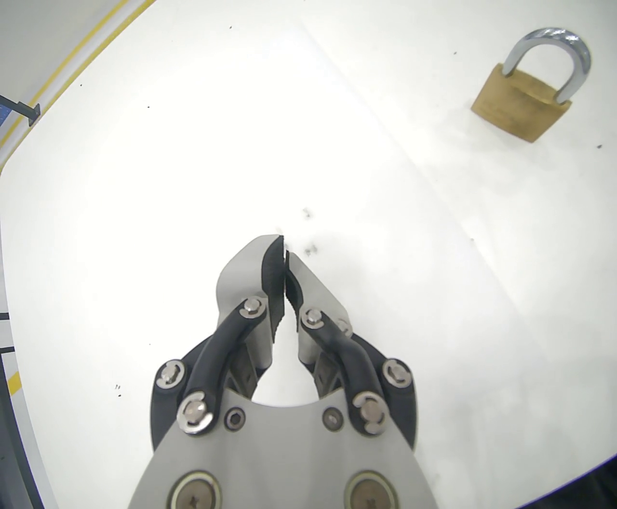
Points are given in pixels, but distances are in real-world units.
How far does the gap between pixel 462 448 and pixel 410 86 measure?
233 millimetres

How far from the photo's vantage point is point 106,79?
0.26m

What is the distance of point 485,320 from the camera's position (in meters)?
0.12

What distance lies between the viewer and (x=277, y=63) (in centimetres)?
19.2

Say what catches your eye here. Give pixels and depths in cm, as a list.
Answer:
- padlock [523,102]: 11.3 cm

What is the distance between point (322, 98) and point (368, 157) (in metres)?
0.06

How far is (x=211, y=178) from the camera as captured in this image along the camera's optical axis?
0.19m

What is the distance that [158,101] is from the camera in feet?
0.75

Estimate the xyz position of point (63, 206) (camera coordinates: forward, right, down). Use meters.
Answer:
(0.254, -0.267, -0.060)

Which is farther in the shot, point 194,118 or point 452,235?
point 194,118

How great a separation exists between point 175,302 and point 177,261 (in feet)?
0.11

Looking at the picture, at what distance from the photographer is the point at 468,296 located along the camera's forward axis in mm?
129

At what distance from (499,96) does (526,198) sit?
6.1 cm

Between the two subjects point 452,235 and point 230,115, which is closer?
point 452,235

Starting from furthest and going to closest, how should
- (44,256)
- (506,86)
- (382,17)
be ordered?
(44,256) > (382,17) > (506,86)

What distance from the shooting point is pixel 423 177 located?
0.15 m

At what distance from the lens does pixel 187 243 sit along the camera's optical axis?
0.19 meters

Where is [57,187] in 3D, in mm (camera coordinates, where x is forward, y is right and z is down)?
(264, -289, -86)
